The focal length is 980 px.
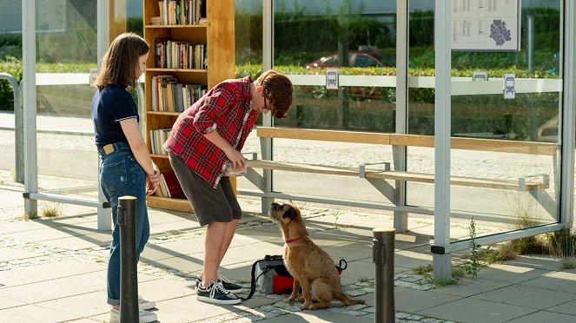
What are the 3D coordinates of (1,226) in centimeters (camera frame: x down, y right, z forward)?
(70, -309, 1055)

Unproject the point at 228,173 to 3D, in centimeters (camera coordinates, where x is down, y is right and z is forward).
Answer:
(8, -43, 698)

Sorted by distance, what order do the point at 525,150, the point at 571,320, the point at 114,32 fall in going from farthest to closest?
1. the point at 114,32
2. the point at 525,150
3. the point at 571,320

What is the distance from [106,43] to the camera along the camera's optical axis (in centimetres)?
988

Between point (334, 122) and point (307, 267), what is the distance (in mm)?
4599

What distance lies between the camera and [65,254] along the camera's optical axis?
8930 mm

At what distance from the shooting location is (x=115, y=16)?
1035 centimetres

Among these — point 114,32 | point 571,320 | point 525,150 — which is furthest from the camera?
point 114,32

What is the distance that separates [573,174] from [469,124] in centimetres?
134

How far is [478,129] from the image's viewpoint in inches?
332

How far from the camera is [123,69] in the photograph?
6.28 metres

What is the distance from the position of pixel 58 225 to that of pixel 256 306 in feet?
13.8

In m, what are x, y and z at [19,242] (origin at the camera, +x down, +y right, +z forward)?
(0.79, -2.62, 9.55)

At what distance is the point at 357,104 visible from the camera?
10969 mm

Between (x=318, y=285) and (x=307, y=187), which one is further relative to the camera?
(x=307, y=187)

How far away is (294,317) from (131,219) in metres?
1.48

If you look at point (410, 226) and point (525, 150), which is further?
point (410, 226)

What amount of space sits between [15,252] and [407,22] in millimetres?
4633

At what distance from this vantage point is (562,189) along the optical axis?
902 cm

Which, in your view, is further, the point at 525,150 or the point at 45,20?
the point at 45,20

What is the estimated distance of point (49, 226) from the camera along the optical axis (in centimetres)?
1049

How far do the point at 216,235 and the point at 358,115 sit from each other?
4266 millimetres

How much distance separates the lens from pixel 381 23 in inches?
422
